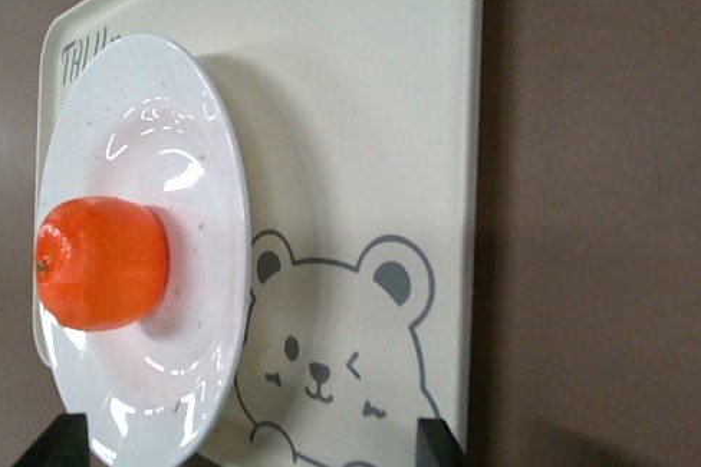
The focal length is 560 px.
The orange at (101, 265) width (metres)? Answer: I'd say 0.066 metres.
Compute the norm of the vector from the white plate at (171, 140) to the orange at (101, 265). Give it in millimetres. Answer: I get 79 millimetres.
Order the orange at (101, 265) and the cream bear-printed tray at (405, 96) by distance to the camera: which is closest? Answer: That would be the cream bear-printed tray.
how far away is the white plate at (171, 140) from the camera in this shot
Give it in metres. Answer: 0.307 metres from the camera.
